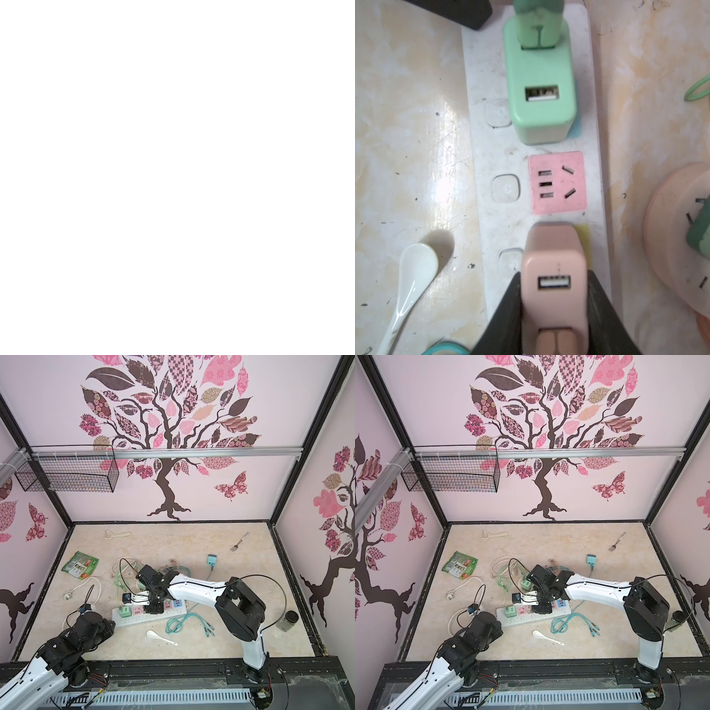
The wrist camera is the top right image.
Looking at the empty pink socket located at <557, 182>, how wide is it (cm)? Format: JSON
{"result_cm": 3.3}
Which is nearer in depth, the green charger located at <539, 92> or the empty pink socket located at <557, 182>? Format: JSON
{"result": "green charger"}
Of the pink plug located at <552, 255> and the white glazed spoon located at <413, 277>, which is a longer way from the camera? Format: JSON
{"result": "white glazed spoon"}
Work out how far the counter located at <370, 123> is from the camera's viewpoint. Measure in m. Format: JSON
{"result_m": 0.140}
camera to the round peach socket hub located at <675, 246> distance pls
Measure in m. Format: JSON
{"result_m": 0.128}
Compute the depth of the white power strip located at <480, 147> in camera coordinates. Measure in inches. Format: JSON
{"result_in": 4.6}
